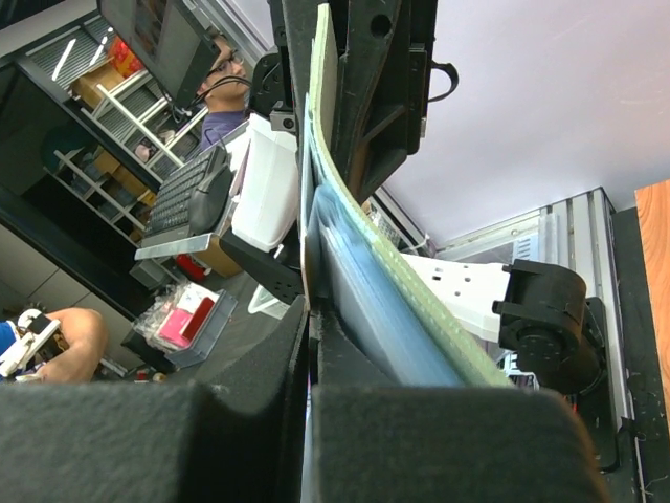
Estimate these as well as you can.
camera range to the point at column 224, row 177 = 579 mm
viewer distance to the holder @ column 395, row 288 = 92 mm
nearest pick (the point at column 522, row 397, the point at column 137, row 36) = the point at column 522, row 397
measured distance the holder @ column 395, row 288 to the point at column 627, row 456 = 432 mm
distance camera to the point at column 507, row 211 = 731 mm
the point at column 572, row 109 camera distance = 588 mm
